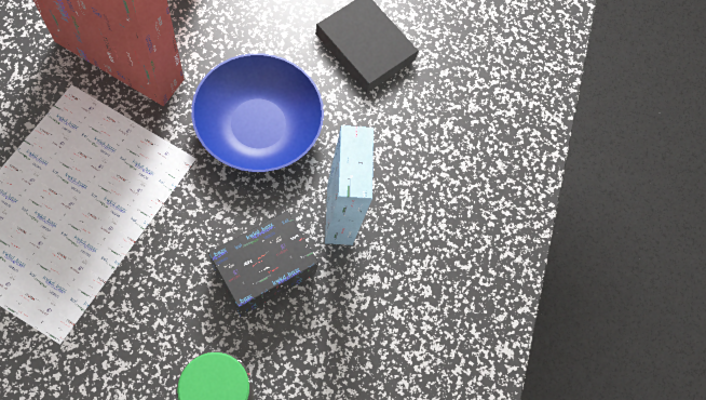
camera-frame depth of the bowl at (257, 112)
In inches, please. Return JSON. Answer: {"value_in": 38.7}
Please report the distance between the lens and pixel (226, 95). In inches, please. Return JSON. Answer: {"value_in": 38.5}
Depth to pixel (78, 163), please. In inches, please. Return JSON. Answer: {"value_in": 36.6}
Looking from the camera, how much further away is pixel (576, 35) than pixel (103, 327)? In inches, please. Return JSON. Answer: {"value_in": 9.3}
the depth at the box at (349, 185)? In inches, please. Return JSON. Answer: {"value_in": 30.1}
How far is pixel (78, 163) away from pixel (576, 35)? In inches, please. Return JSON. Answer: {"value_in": 30.3}
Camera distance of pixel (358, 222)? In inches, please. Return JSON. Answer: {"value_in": 33.1}
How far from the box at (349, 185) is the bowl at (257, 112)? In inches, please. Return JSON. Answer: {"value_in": 10.8}
